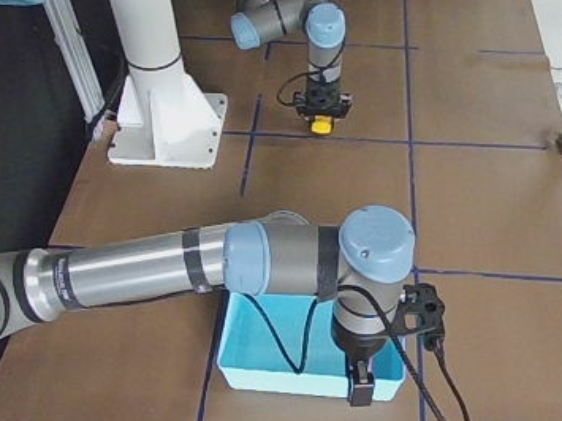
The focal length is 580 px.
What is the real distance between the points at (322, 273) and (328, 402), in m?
0.530
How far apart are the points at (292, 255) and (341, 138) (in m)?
0.956
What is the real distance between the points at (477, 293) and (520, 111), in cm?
61.1
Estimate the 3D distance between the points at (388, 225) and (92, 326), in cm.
78.4
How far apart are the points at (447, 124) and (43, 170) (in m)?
1.025
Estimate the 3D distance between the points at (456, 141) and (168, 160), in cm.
71.6
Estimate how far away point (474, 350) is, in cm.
112.8
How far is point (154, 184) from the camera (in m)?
1.384
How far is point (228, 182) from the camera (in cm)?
138.0
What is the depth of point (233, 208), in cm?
134.3
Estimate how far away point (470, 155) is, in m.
1.443
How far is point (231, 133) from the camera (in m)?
1.472
